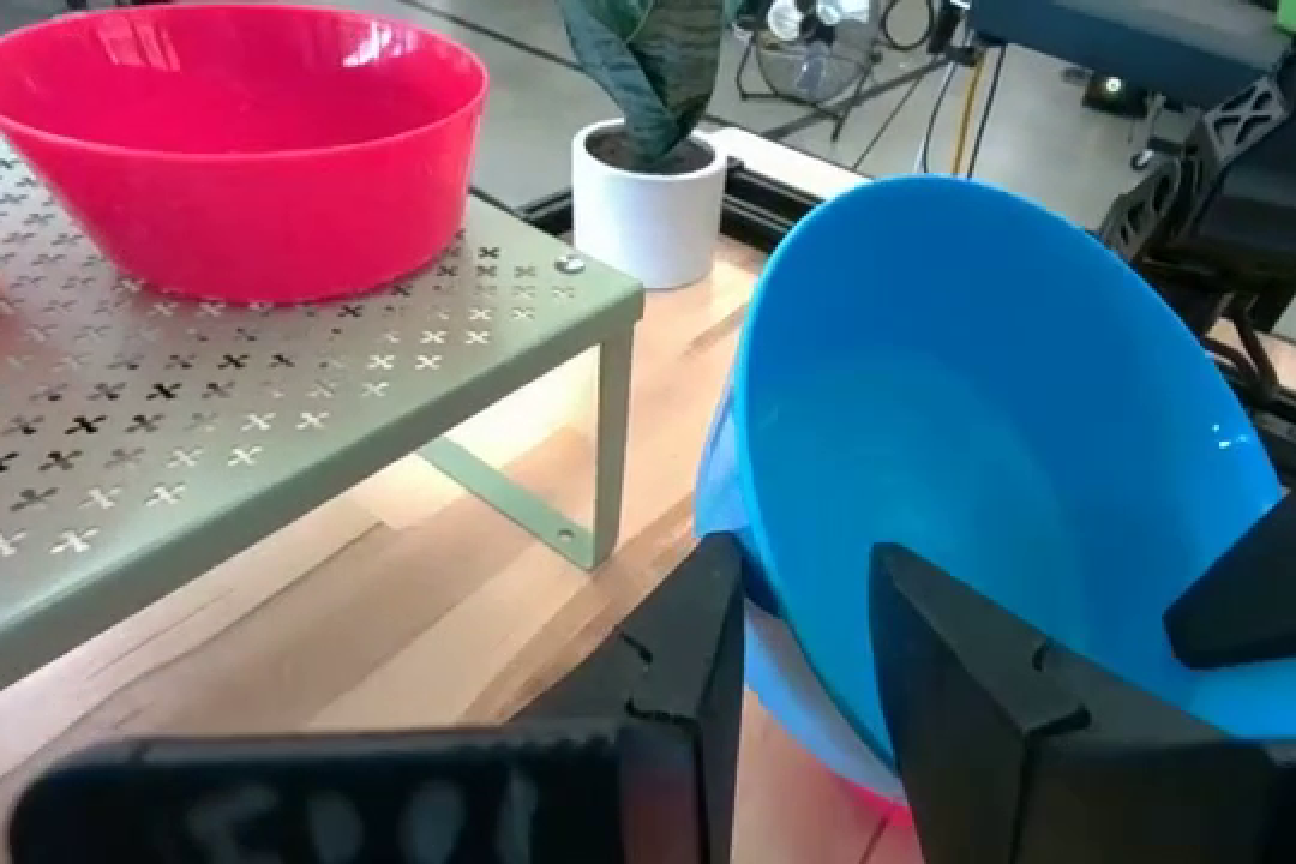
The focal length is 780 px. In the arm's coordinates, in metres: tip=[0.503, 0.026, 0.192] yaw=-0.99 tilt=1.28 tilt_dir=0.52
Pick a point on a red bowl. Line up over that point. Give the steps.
Red bowl: at (246, 135)
Where the gripper would land: (784, 666)
Offset right in the picture ≈ -0.171 m
Offset up in the picture ≈ 0.184 m
Picture right, in the arm's axes = (cos(yaw), sin(yaw)) = (cos(-0.99), sin(-0.99)) = (0.549, -0.836)
Picture up, in the arm's axes = (-sin(yaw), cos(yaw)) = (0.836, 0.549)
Move = offset right * picture right + offset up * picture up = -0.171 * (0.549, -0.836) + 0.184 * (0.836, 0.549) = (0.060, 0.244) m
Goal = tip + move = (0.503, 0.026) + (0.060, 0.244) = (0.563, 0.270) m
Distance to move = sqrt(0.060^2 + 0.244^2) = 0.251 m
Lined up already (within 0.02 m)? 0.251 >= 0.02, so no
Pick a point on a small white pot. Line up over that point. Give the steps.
Small white pot: at (646, 214)
Where the gripper would land: (784, 666)
Offset right in the picture ≈ -0.051 m
Offset up in the picture ≈ 0.385 m
Picture right, in the arm's axes = (cos(yaw), sin(yaw)) = (cos(-0.99), sin(-0.99)) = (0.549, -0.836)
Picture up, in the arm's axes = (-sin(yaw), cos(yaw)) = (0.836, 0.549)
Move = offset right * picture right + offset up * picture up = -0.051 * (0.549, -0.836) + 0.385 * (0.836, 0.549) = (0.294, 0.254) m
Goal = tip + move = (0.503, 0.026) + (0.294, 0.254) = (0.797, 0.280) m
Distance to move = sqrt(0.294^2 + 0.254^2) = 0.389 m
Lined up already (within 0.02 m)? 0.389 >= 0.02, so no
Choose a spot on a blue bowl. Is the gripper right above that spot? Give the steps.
Blue bowl: at (982, 416)
Where the gripper would land: (784, 666)
Offset right in the picture ≈ 0.054 m
Offset up in the picture ≈ 0.082 m
Picture right, in the arm's axes = (cos(yaw), sin(yaw)) = (cos(-0.99), sin(-0.99)) = (0.549, -0.836)
Picture up, in the arm's axes = (-sin(yaw), cos(yaw)) = (0.836, 0.549)
Move = offset right * picture right + offset up * picture up = 0.054 * (0.549, -0.836) + 0.082 * (0.836, 0.549) = (0.098, 0.000) m
Goal = tip + move = (0.503, 0.026) + (0.098, 0.000) = (0.601, 0.026) m
Distance to move = sqrt(0.098^2 + 0.000^2) = 0.098 m
Lined up (within 0.02 m)? 0.098 >= 0.02, so no
